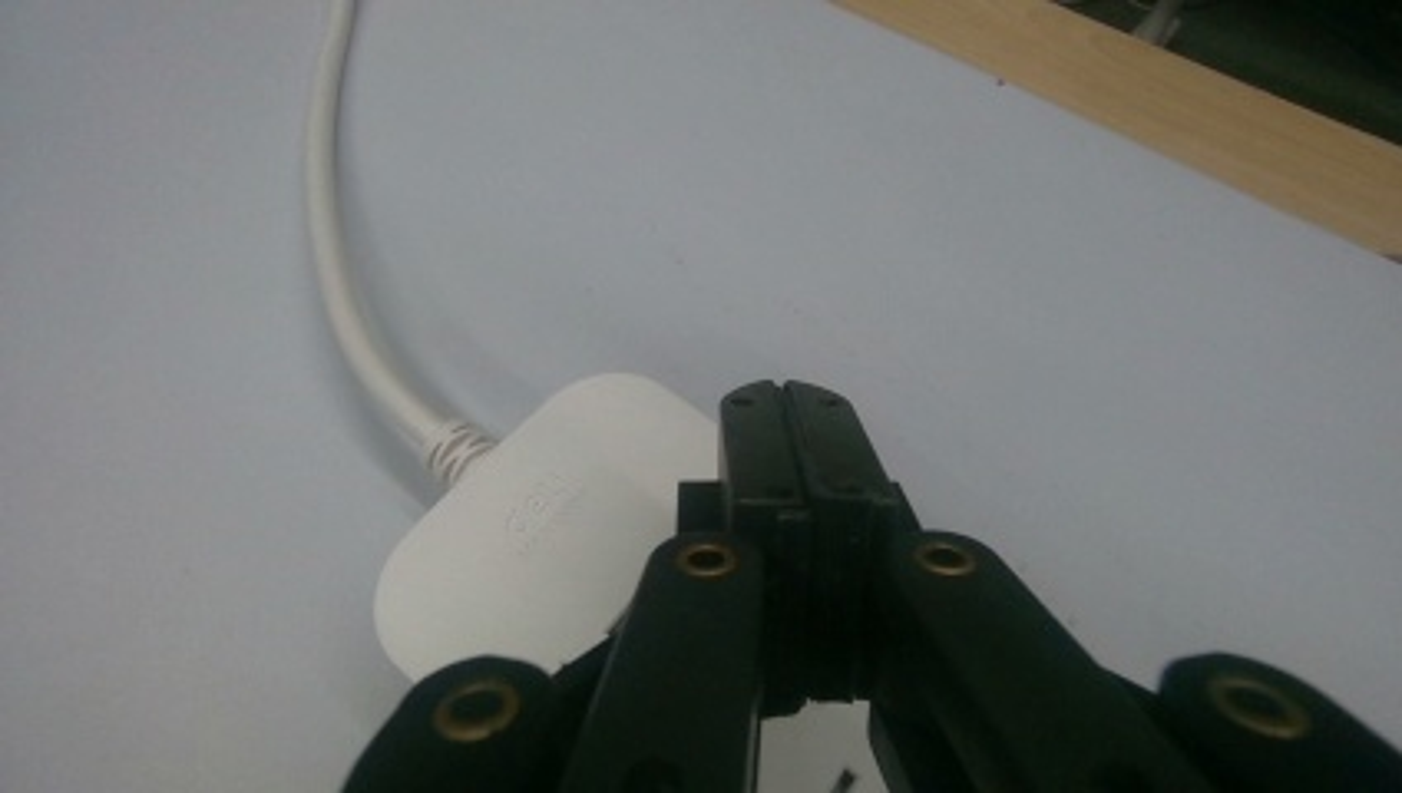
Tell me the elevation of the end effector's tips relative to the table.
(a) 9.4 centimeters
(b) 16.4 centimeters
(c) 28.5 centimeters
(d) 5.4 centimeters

d

